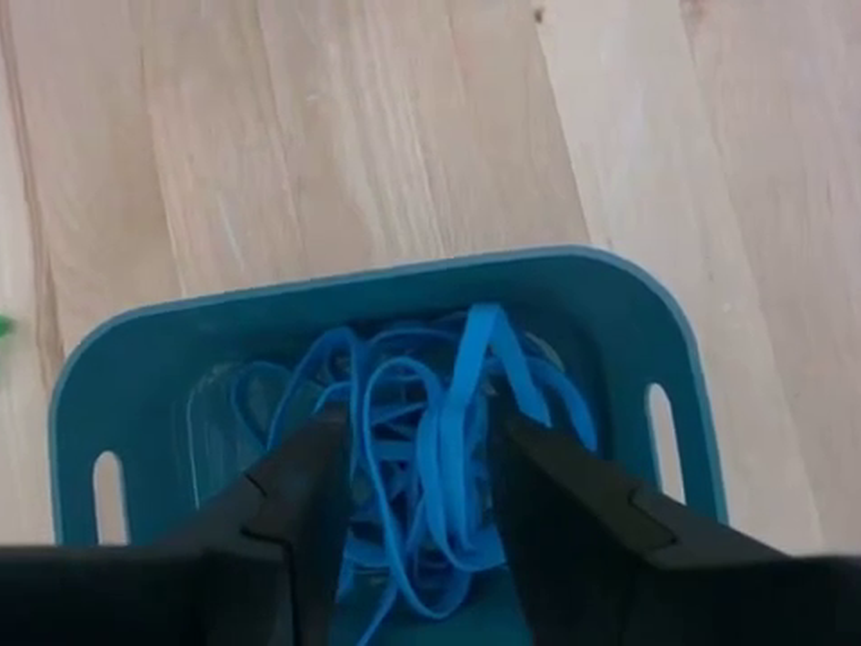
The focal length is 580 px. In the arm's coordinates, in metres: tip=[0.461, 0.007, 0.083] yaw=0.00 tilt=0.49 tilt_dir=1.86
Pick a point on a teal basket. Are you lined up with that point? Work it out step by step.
Teal basket: pixel (142, 410)
Where the gripper would land: (434, 413)
Error right in the picture ~ -0.086 m
Error up in the picture ~ 0.000 m
Picture right, in the arm's axes = (cos(yaw), sin(yaw)) = (cos(0.00), sin(0.00)) = (1.000, 0.000)
Picture up, in the arm's axes = (-sin(yaw), cos(yaw)) = (0.000, 1.000)
Move = error right * picture right + error up * picture up = -0.086 * (1.000, 0.000) + 0.000 * (0.000, 1.000) = (-0.086, 0.000) m
New position = tip + move = (0.461, 0.007) + (-0.086, 0.000) = (0.375, 0.007) m
Length of the move = sqrt((-0.086)**2 + 0.000**2) = 0.086 m
Lined up (within 0.02 m)? 0.086 >= 0.02, so no
